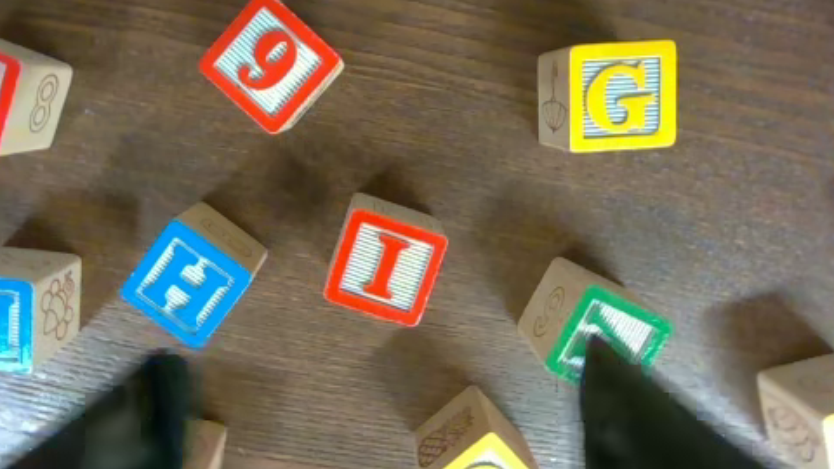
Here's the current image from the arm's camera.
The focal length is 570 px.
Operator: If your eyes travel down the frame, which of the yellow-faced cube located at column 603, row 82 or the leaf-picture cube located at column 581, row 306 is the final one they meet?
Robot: the leaf-picture cube
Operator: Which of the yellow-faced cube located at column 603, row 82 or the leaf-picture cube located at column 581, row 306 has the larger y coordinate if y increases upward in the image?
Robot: the yellow-faced cube
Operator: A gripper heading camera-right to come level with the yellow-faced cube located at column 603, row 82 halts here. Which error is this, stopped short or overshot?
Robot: stopped short
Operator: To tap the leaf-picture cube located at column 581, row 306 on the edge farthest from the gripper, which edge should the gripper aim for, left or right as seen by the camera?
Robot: right
